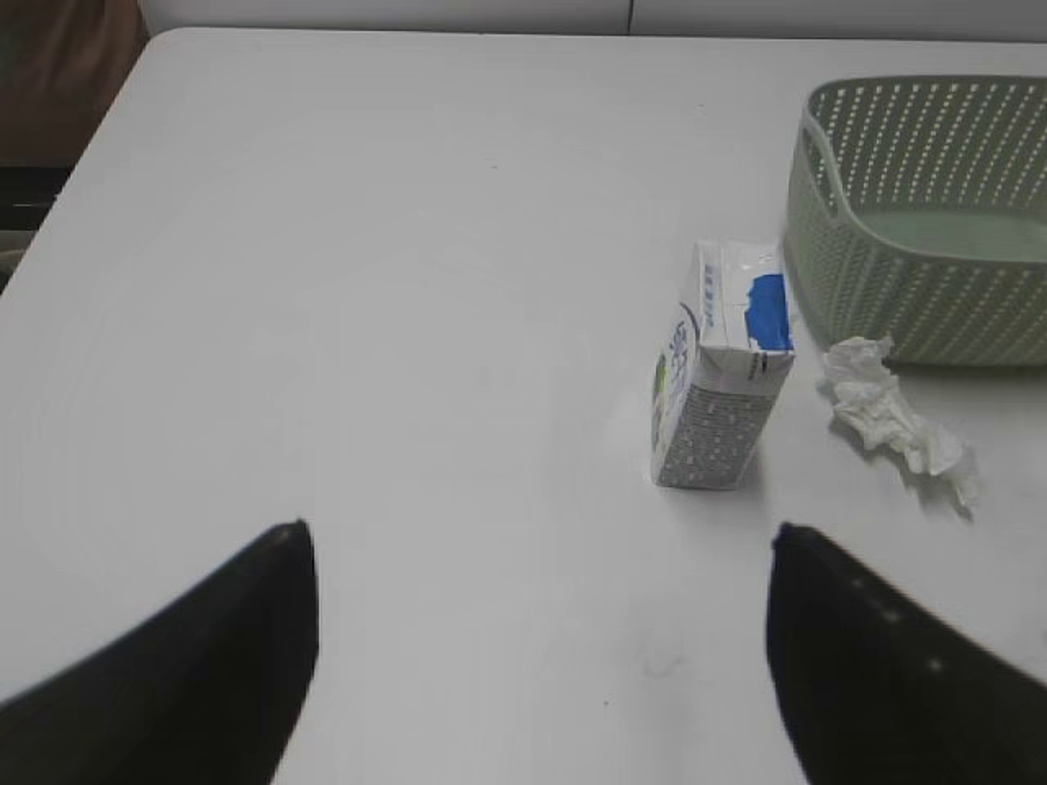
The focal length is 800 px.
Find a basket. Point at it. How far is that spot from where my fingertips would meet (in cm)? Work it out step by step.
Where the fingertips would meet: pixel (543, 587), depth ≈ 12.0 cm
Basket: pixel (918, 233), depth ≈ 50.5 cm
Ahead = object depth − fingertip depth = 50.5 − 12.0 = 38.5 cm
Right of the fingertips ≈ 24.1 cm
Down from the fingertips ≈ -11.8 cm
Straight-line distance = √(ahead² + right² + down²) = √(38.5² + 24.1² + (-11.8)²) = 46.9 cm
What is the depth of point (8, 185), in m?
0.739
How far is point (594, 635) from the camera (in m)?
0.346
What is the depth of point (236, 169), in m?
0.544
